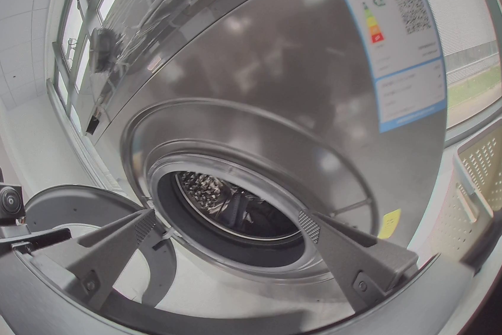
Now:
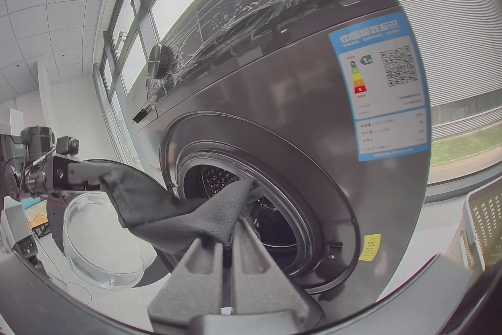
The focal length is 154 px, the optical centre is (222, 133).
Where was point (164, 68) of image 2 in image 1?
[107, 56]
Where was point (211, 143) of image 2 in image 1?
[180, 142]
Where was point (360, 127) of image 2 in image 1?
[382, 87]
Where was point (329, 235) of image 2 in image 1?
[341, 222]
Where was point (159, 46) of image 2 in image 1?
[97, 30]
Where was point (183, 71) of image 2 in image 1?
[128, 52]
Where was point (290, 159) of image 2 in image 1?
[292, 145]
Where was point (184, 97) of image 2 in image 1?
[136, 88]
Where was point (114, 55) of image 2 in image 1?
[66, 66]
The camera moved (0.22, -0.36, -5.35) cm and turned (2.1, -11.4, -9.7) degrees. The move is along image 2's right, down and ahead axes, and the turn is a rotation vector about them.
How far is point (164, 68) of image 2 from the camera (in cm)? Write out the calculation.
Same point in image 1: (107, 56)
Lens distortion: too large to triangulate
Estimated depth ≈ 22.7 cm
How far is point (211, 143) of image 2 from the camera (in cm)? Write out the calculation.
Same point in image 1: (180, 142)
Lens distortion: small
Without the rotation = (180, 142) rotated by (-2.1, 11.4, 9.7) degrees = (210, 143)
Parallax in x = 210 - 211 = -1 px, too small to triangulate
Estimated depth ≈ 24.2 cm
